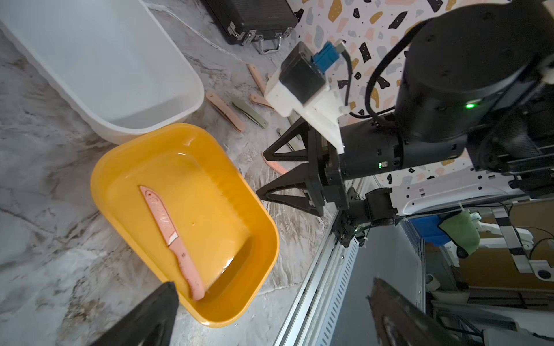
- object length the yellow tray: 24.0 centimeters
